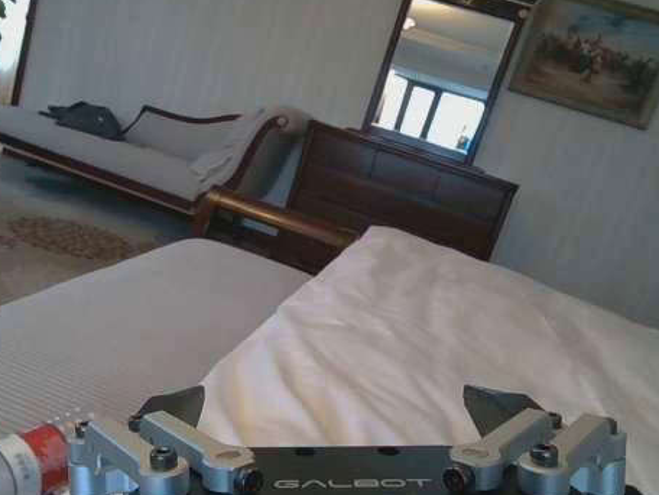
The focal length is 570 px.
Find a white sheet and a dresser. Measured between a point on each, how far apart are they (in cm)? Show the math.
White sheet: at (364, 359), depth ≈ 61.0 cm
Dresser: at (357, 180), depth ≈ 301.9 cm
Gap across the image ≈ 59.3 cm
Depth gap = 301.9 - 61.0 = 240.9 cm
Straight-line distance = √(gap across the image² + depth gap²) = √(59.3² + 240.9²) = 248.1 cm
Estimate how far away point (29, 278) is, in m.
2.052
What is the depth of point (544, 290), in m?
1.422
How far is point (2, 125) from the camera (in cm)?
307.1
